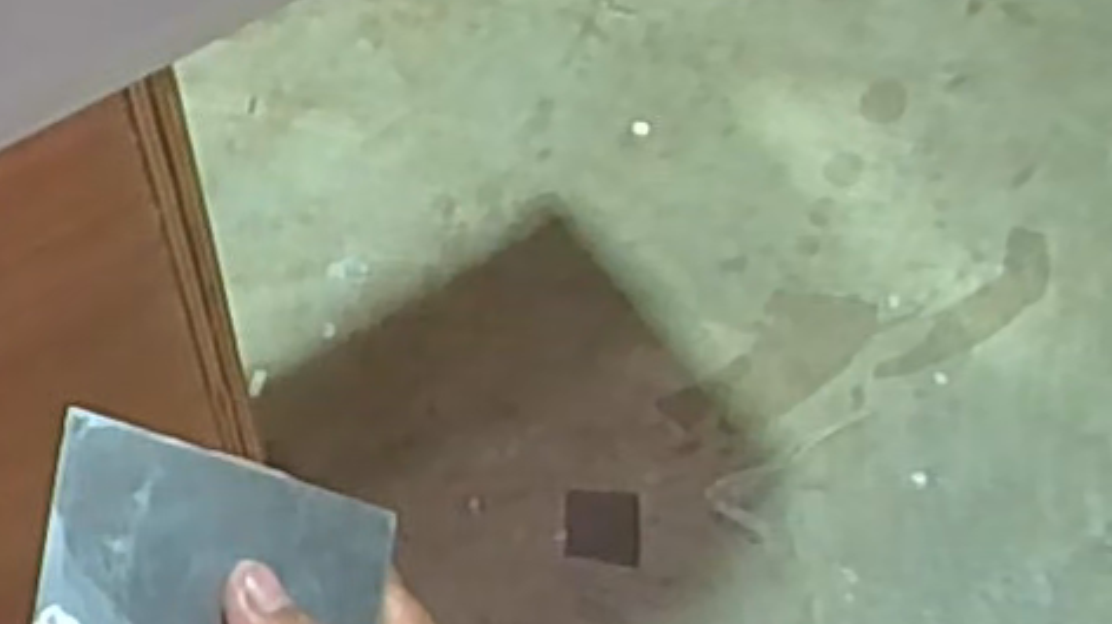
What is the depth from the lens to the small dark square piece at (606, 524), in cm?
105.0
